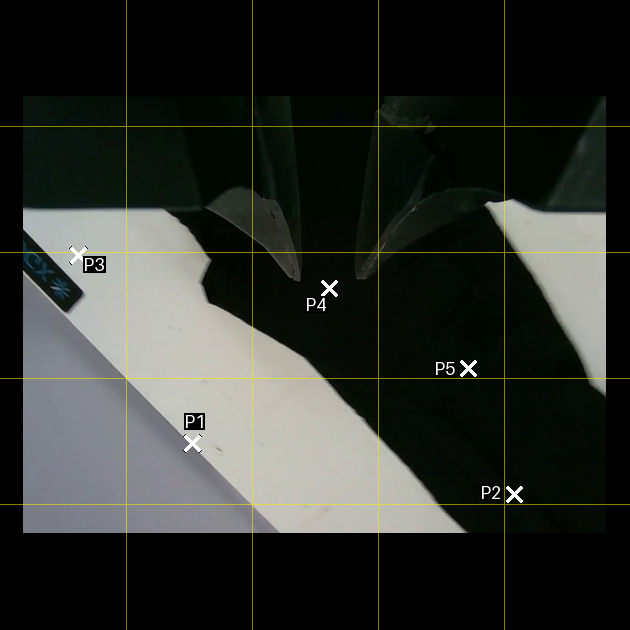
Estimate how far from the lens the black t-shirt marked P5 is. 30 cm.
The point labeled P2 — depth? 33 cm.
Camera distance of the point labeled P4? 28 cm.
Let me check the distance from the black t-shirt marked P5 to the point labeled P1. 29 cm.
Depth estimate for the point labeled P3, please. 34 cm.
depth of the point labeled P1 38 cm.
